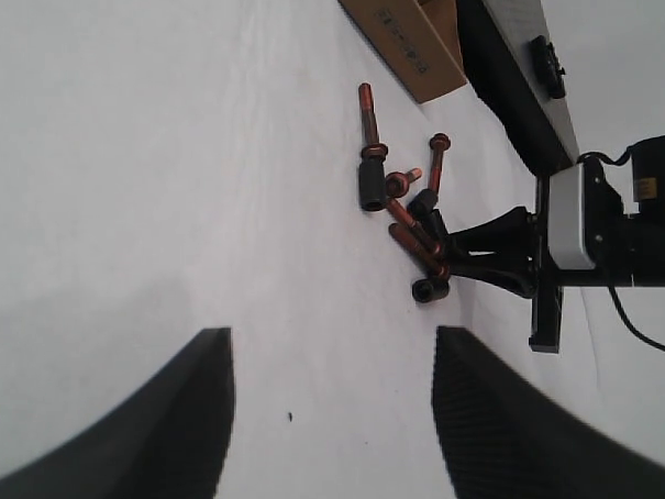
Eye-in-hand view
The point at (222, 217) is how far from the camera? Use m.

0.254

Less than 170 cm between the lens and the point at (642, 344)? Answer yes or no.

Yes.

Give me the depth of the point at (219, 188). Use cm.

25.7

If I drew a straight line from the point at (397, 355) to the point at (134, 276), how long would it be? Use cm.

19.7

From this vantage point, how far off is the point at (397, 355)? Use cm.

35.4

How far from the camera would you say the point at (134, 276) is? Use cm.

20.6

